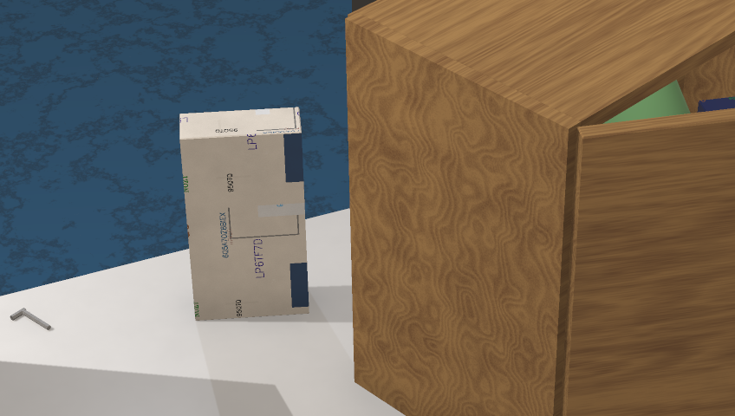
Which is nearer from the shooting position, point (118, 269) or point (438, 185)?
point (438, 185)

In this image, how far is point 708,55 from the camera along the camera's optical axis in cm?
128.2

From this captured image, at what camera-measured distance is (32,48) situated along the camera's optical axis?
3.611 metres

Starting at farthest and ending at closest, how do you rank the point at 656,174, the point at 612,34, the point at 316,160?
the point at 316,160 → the point at 612,34 → the point at 656,174

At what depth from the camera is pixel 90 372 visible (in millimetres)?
1521

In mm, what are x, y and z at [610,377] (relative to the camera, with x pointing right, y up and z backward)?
(168, -117, -1307)

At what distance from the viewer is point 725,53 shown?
1.629 m

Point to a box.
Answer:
[245, 212]

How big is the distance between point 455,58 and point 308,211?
6.206 feet

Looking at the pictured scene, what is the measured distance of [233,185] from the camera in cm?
149.8

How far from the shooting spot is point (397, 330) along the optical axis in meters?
1.430

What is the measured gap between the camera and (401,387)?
1.459 meters

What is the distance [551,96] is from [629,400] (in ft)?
0.778

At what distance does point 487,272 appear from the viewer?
1318mm

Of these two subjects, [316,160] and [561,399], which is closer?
[561,399]

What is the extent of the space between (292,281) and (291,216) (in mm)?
66

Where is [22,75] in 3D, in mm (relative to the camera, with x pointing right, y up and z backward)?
(-646, 247, -3529)

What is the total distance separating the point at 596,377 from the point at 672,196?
15.2cm
